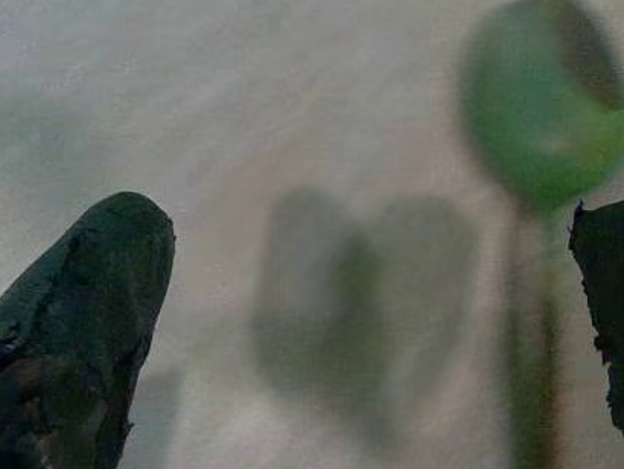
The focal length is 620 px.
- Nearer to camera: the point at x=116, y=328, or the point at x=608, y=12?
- the point at x=116, y=328
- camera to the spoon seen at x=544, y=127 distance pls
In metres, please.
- 0.166 m
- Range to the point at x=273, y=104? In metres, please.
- 0.183 m
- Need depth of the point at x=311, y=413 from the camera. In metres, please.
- 0.142 m
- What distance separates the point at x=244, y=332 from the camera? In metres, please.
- 0.152 m
